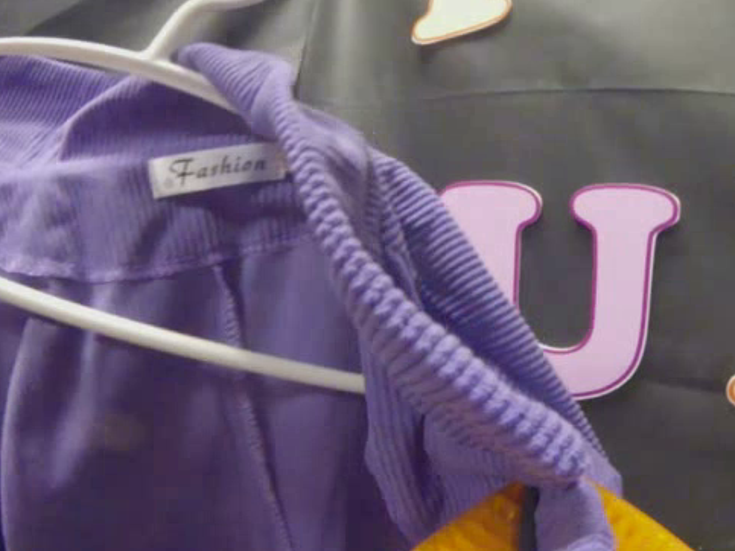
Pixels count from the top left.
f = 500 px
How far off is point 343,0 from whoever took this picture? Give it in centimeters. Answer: 79.2 cm.
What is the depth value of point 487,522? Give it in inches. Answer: 4.0 in.
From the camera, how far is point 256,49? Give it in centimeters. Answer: 75.7 cm.
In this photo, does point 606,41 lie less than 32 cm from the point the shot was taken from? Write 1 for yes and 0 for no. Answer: 0
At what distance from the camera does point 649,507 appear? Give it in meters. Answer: 0.412 m.
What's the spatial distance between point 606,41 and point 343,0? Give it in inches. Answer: 21.1 in.
